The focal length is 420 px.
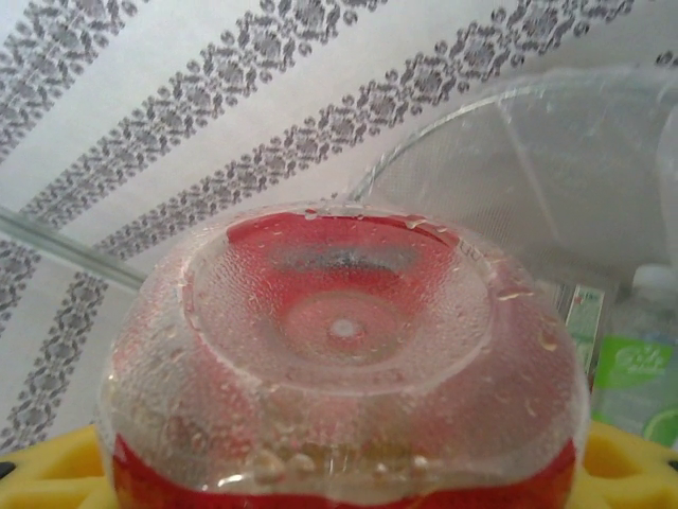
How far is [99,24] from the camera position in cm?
43.8

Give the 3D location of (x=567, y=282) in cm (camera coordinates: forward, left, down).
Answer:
(37.2, -20.5, 2.1)

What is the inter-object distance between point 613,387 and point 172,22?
52.0 cm

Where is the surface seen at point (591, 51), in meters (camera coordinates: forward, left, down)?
(0.414, -0.254, -0.209)

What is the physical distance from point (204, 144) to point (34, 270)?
0.479 m

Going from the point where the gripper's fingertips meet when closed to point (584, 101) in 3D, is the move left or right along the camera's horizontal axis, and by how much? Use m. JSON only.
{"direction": "right", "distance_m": 0.146}

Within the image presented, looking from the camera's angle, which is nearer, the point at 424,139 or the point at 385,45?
the point at 424,139

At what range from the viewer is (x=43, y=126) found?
570 millimetres

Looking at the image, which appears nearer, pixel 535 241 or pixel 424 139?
pixel 424 139

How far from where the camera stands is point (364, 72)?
18.07 inches

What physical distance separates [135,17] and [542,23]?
1.344 ft

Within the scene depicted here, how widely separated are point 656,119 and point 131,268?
93.4 cm

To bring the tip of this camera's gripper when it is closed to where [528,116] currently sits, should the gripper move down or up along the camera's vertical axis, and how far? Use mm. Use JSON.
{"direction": "up", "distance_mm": 131}

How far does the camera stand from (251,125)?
1.765ft

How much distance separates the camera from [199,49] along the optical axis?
45.3cm

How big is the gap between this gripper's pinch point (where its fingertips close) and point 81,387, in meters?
0.888

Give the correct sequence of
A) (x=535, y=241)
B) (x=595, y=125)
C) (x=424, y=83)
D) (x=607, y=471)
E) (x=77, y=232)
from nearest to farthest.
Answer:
(x=607, y=471), (x=595, y=125), (x=535, y=241), (x=424, y=83), (x=77, y=232)

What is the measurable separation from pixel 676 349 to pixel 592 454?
301 millimetres

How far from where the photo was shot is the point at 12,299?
0.742 m

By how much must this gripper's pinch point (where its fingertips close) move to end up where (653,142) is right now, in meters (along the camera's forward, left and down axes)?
(0.128, -0.168, -0.098)

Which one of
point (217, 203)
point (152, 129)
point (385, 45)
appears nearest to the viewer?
point (385, 45)

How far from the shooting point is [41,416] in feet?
2.415

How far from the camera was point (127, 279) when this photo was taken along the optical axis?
90.6cm

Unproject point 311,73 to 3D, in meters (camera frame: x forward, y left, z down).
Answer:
(0.466, 0.031, -0.208)

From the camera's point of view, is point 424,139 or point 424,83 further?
point 424,83

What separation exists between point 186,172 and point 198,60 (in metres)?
0.200

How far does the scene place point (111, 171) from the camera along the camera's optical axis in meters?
0.639
